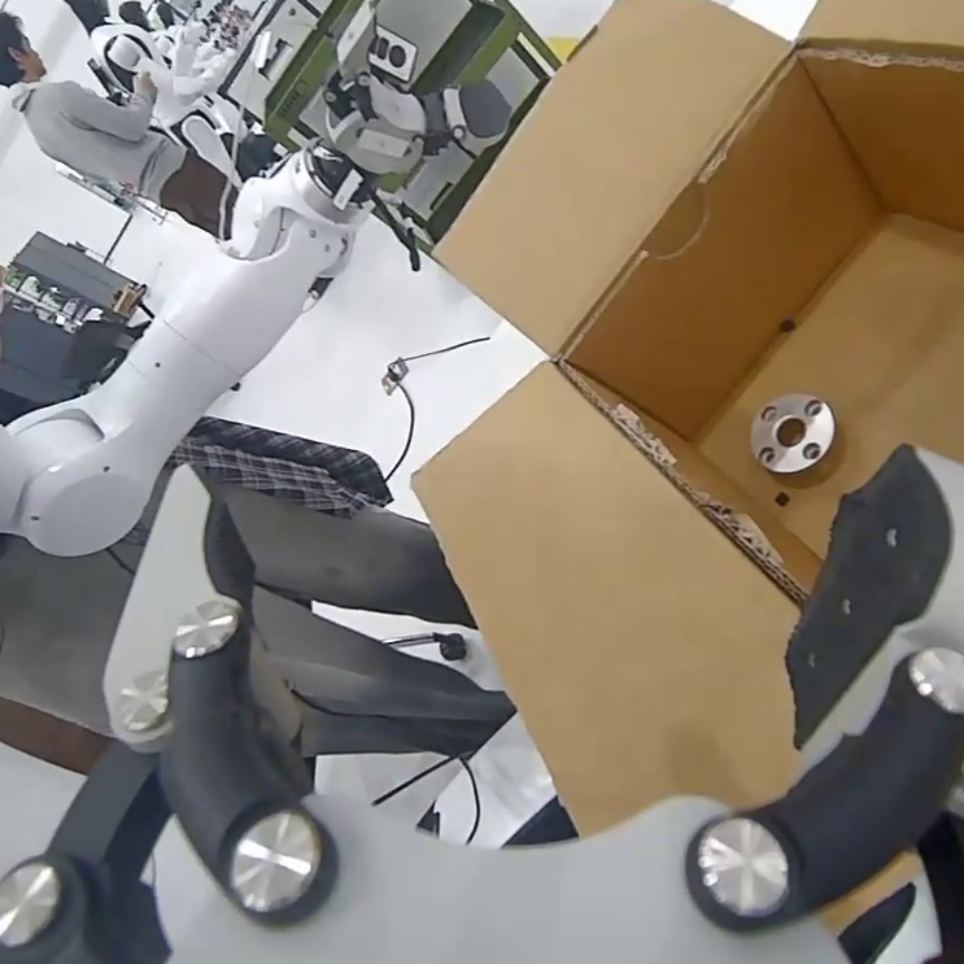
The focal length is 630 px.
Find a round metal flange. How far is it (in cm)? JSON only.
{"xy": [792, 433], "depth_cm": 42.5}
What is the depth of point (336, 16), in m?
1.58
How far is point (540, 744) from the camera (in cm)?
28.3
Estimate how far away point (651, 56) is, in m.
0.37
